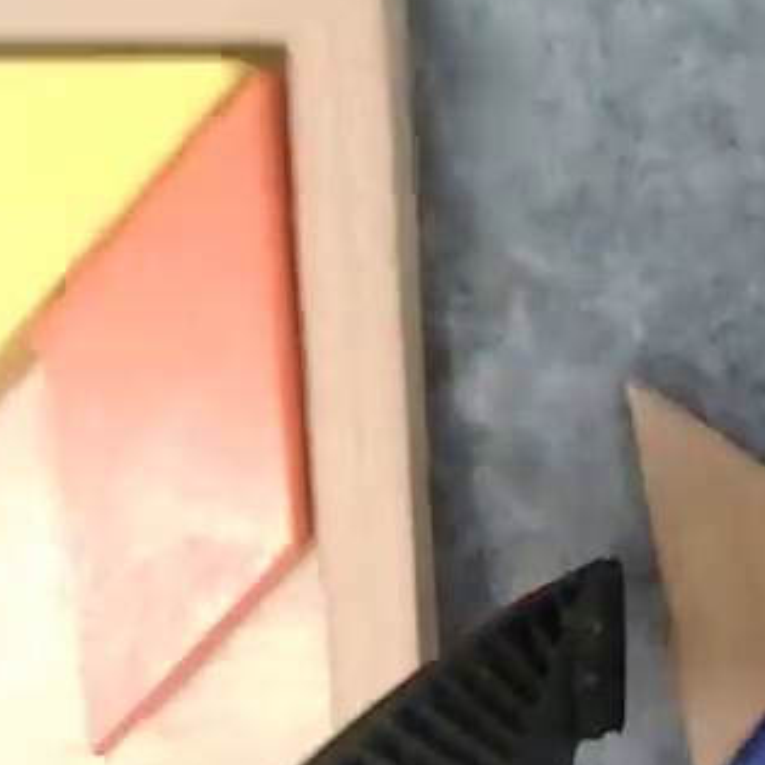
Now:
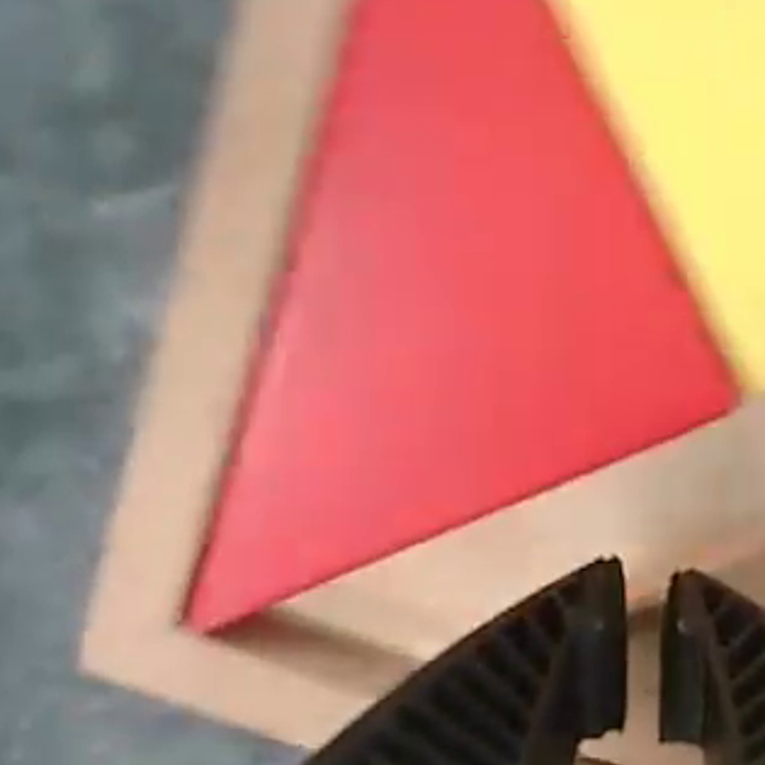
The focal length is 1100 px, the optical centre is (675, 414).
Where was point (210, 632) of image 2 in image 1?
out of view
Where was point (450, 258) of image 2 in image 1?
out of view
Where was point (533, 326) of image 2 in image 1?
out of view
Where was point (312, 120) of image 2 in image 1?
out of view
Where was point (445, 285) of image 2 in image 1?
out of view
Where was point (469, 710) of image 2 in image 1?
on the gripper
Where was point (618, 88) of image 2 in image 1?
out of view
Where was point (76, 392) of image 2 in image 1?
out of view
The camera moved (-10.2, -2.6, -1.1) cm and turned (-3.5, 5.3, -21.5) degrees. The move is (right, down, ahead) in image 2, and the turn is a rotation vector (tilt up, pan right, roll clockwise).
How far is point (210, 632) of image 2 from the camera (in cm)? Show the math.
In image 1: out of view, so can't triangulate
Estimated depth ≈ 12.4 cm
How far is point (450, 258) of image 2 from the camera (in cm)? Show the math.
In image 1: out of view, so can't triangulate
Estimated depth ≈ 11.3 cm
